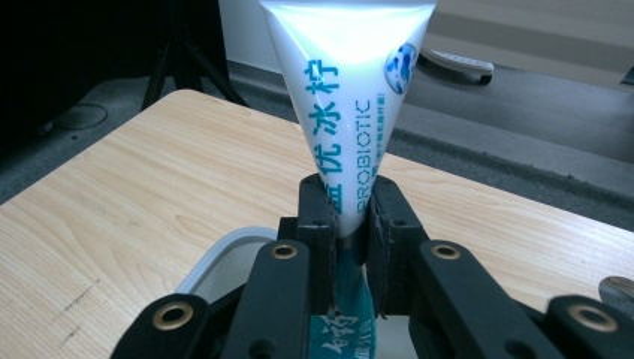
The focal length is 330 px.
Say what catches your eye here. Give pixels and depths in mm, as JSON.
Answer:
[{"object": "pale grey cup", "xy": [217, 262], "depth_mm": 162}]

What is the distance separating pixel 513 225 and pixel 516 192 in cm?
97.1

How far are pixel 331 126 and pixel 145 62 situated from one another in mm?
1623

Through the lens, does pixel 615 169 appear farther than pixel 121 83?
No

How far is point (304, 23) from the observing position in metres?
0.069

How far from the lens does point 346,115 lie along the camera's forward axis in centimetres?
7.5

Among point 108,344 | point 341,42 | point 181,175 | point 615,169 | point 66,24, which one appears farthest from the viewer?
point 615,169

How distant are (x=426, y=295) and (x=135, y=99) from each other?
1.695 metres

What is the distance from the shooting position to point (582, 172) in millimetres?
1212

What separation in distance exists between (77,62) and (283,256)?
1.498m

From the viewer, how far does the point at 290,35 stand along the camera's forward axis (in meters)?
0.070

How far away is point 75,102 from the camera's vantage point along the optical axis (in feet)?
4.174

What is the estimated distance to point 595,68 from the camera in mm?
1022

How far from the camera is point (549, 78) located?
5.557 ft

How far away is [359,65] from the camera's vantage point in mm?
70

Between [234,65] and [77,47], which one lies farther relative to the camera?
[234,65]

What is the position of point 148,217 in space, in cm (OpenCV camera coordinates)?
(-16.1, 3.7, 31.0)

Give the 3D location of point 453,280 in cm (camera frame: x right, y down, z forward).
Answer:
(2.6, 1.9, 6.1)
